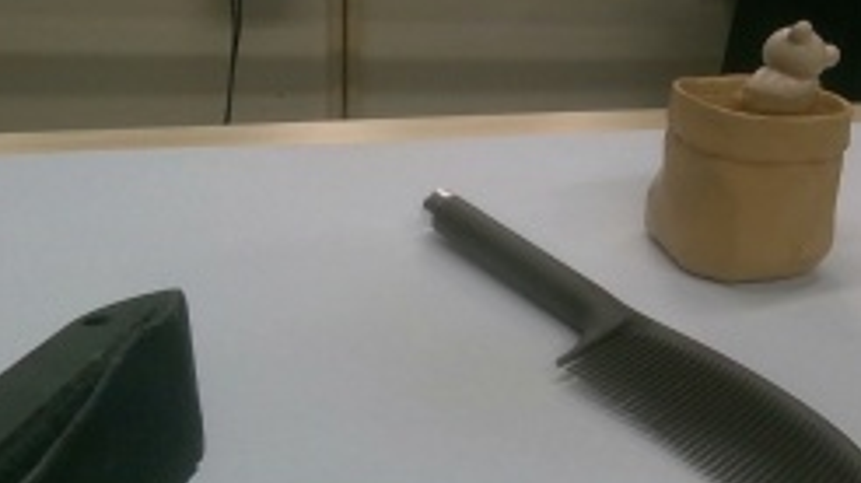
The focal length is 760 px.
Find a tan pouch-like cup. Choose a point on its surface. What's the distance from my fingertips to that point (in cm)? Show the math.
Where the fingertips would meet: pixel (541, 319), depth ≈ 11.4 cm
Tan pouch-like cup: pixel (740, 197), depth ≈ 31.6 cm
Forward = object depth - fingertip depth = 31.6 - 11.4 = 20.2 cm
Right of the fingertips ≈ 10.0 cm
Down from the fingertips ≈ -3.7 cm
Straight-line distance = √(forward² + right² + down²) = √(20.2² + 10.0² + (-3.7)²) = 22.8 cm
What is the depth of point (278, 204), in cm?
36.9
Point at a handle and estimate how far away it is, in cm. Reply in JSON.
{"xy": [530, 271], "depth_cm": 30.8}
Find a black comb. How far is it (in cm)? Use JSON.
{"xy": [750, 435], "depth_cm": 24.3}
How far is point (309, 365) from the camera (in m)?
0.264
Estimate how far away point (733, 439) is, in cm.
24.2
